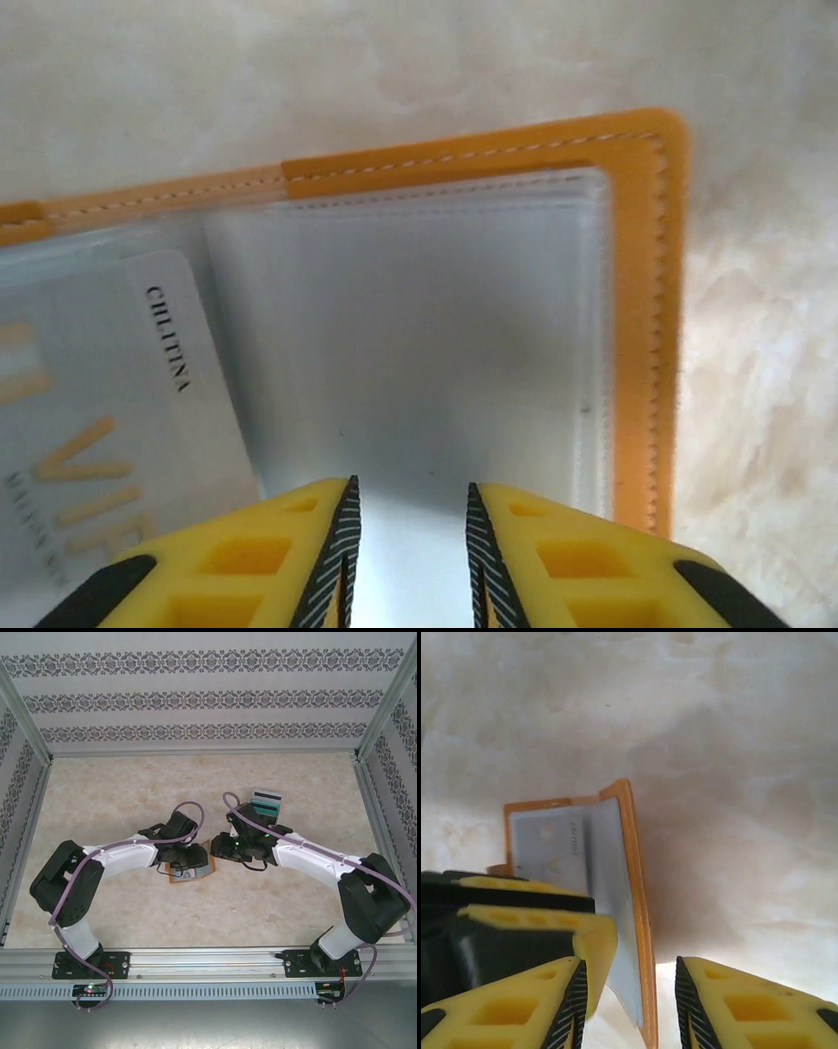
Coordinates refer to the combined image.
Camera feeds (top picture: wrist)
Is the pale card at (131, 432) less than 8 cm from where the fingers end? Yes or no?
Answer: Yes.
